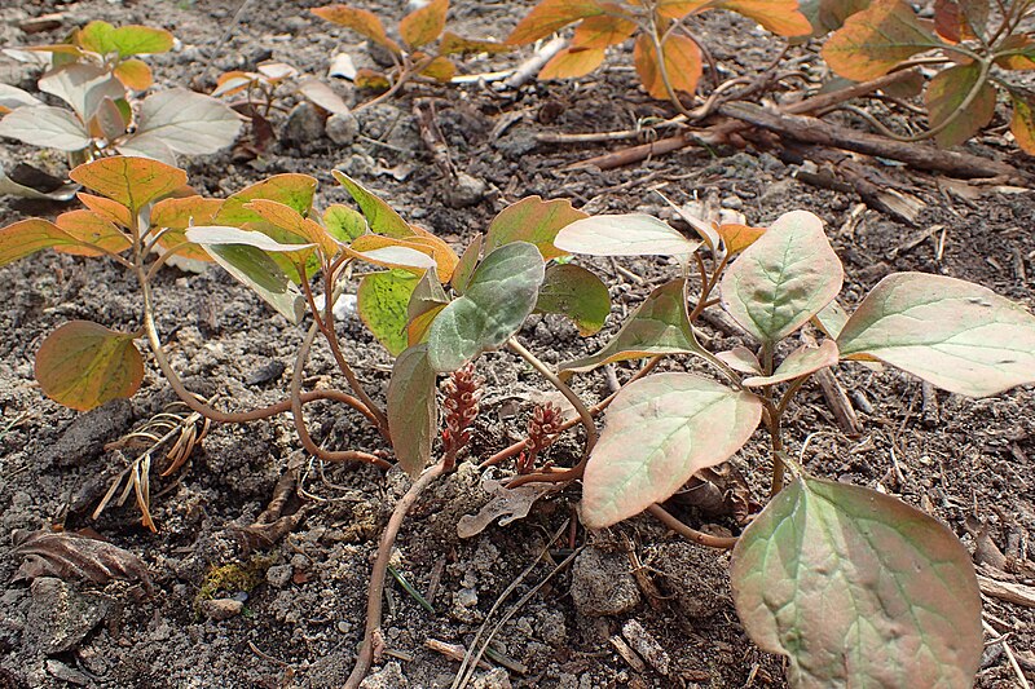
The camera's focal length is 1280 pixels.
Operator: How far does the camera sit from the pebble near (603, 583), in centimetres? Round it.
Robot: About 41 centimeters from the camera.
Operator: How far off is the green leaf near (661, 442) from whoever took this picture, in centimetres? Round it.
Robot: Around 34 centimeters.
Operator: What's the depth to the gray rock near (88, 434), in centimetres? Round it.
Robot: 48 centimeters or so.
